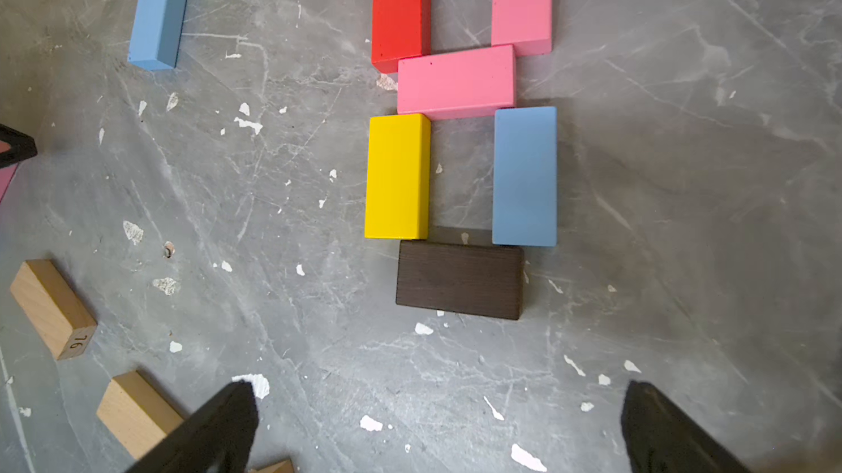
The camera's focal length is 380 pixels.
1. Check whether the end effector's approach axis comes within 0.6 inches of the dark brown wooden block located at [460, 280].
No.
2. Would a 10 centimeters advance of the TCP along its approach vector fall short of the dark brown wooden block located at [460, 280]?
No.
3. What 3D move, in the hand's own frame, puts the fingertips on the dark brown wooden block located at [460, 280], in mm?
Right: 13 millimeters; down: 28 millimeters; forward: 79 millimeters.
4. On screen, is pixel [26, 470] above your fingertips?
No.
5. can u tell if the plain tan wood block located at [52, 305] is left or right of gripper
Left.
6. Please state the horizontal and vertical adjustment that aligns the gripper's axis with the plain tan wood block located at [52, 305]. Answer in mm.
Left: 257 millimeters; down: 94 millimeters.
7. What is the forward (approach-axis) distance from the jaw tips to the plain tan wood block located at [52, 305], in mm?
Around 132 millimeters.
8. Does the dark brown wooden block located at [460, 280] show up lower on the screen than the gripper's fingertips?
No.
